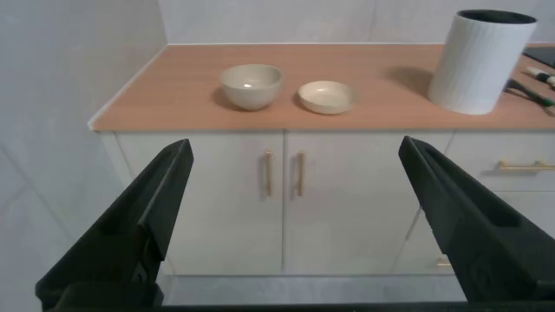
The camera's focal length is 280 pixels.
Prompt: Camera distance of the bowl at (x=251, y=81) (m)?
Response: 0.685

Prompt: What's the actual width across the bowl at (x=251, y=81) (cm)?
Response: 12.0

